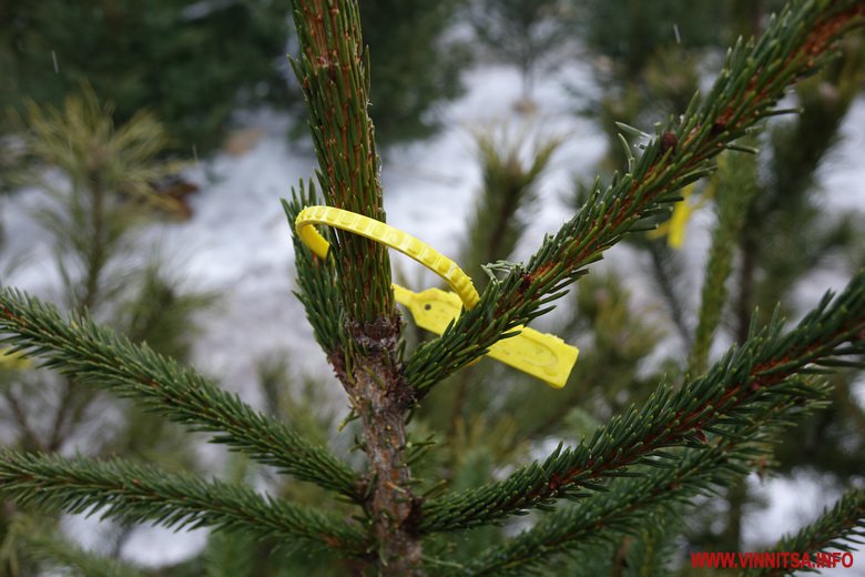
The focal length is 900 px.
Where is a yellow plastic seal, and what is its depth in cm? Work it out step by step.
Location: (444, 302)
Edges: (308, 206), (568, 375)
Apparent size = sqrt((568 - 308)^2 + (375 - 206)^2) = 310 px
True size: about 11.4 cm
Distance from the camera = focal length * true size / apparent size = 900 * 11.4 / 310 = 33.1 cm
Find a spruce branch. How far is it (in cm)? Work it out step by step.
Location: (650, 491)
Edges: (474, 574), (830, 387)
Apparent size = sqrt((830 - 474)^2 + (574 - 387)^2) = 402 px
True size: about 15.0 cm
Distance from the camera = focal length * true size / apparent size = 900 * 15.0 / 402 = 33.6 cm
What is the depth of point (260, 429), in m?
0.325
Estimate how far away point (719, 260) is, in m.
0.458
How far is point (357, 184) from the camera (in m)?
0.295
